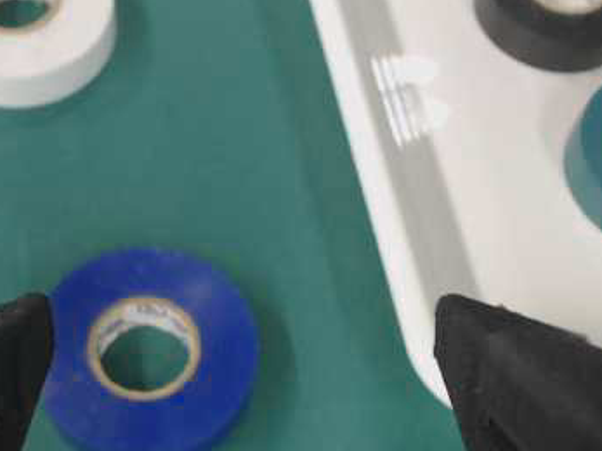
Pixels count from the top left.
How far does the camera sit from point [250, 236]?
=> Maybe 41.1 centimetres.
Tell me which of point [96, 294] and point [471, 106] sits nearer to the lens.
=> The nearer one is point [96, 294].
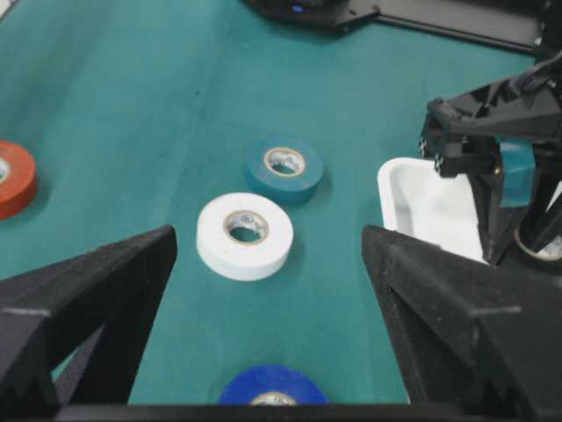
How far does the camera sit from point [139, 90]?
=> Maybe 55.4 centimetres.
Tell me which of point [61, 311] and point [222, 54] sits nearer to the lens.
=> The nearer one is point [61, 311].
